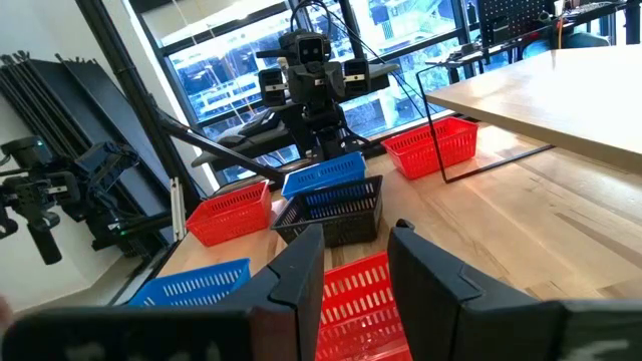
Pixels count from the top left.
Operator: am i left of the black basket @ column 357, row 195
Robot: yes
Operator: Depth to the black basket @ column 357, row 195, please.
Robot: about 524 mm
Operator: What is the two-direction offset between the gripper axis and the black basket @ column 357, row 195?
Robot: right 39 mm; down 149 mm
